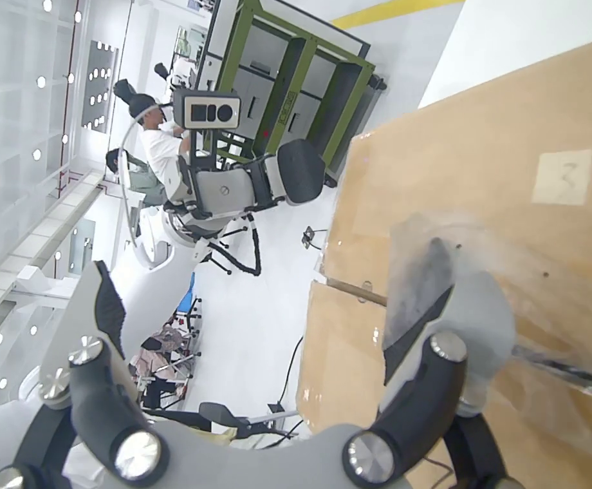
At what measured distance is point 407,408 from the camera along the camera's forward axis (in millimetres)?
64

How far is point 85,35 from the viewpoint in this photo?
5.165 m

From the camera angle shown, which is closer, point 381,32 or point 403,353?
point 403,353

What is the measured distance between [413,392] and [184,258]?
0.334m

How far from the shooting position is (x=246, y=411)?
2.166m

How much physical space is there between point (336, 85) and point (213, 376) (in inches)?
106.98

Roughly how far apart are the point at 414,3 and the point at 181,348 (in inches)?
150.33

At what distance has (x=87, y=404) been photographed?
0.062 metres

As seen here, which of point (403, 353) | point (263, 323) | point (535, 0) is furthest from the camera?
point (263, 323)

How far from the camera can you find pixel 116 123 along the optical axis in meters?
5.562

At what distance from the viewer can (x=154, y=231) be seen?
0.357 meters

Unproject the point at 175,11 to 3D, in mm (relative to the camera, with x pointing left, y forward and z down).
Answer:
(2189, 5235, -4242)

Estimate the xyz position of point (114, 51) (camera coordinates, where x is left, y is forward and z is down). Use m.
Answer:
(3.453, 5.362, -3.660)

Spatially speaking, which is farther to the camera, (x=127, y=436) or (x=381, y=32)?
(x=381, y=32)

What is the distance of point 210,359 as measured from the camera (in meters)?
3.123

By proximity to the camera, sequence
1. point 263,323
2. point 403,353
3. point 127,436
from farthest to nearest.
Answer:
point 263,323, point 403,353, point 127,436

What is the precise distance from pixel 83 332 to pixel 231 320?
2.885m

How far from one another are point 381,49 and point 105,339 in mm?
1943

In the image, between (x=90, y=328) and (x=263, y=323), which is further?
(x=263, y=323)

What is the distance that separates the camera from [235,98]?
1.032 feet

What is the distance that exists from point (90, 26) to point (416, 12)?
651.0 cm

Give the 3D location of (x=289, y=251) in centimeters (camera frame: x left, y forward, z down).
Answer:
(6.5, 211.9, 4.9)

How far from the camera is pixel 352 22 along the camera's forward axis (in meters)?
1.938
